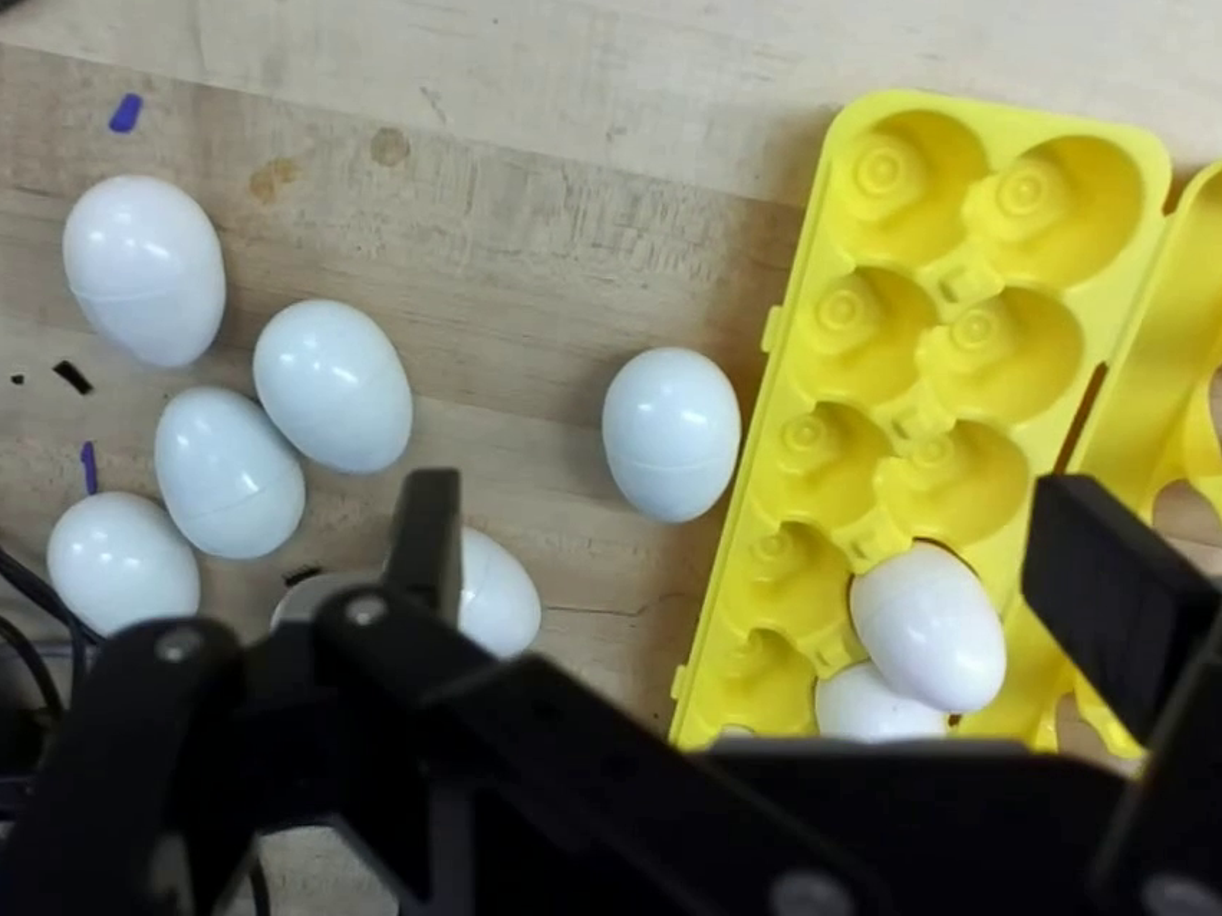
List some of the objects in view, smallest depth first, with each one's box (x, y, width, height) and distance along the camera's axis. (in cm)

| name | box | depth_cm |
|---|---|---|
| white egg | [63, 175, 162, 193] | 31.0 |
| white egg | [253, 300, 161, 174] | 32.8 |
| white egg | [602, 347, 139, 176] | 33.1 |
| white egg | [155, 386, 151, 173] | 34.2 |
| white egg | [850, 541, 157, 173] | 35.1 |
| white egg | [47, 492, 153, 144] | 36.2 |
| white egg | [814, 662, 134, 80] | 37.6 |

